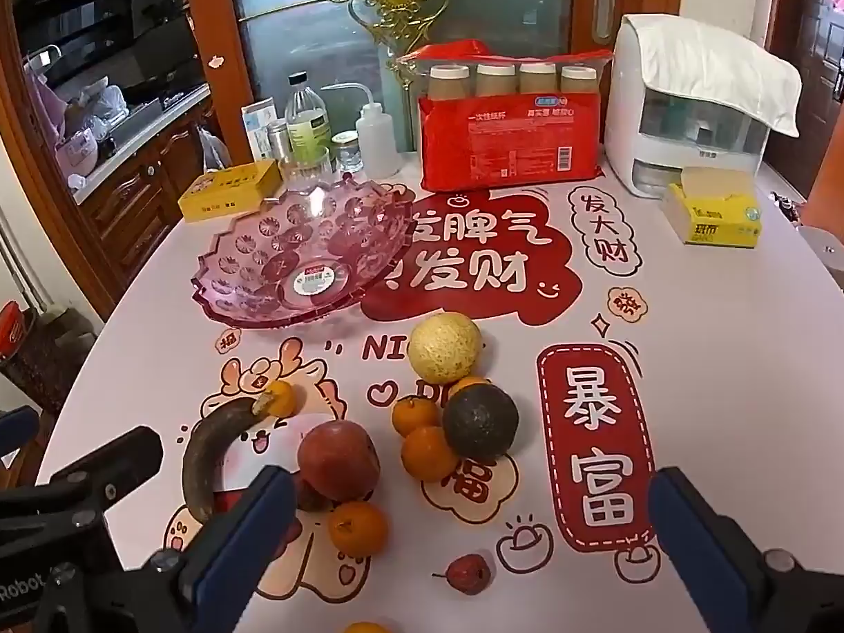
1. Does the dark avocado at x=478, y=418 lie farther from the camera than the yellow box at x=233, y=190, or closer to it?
Closer
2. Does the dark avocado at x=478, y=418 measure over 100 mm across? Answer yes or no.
No
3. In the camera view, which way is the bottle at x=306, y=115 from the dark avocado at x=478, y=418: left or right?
Left
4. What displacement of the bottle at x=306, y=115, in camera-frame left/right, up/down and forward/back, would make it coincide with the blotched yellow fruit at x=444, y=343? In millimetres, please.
Right by 254 mm / down by 384 mm / back by 247 mm
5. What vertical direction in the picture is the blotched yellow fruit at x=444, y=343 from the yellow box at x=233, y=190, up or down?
Down
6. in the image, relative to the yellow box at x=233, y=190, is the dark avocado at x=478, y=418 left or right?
Right
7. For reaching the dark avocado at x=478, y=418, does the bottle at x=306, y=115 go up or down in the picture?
Down
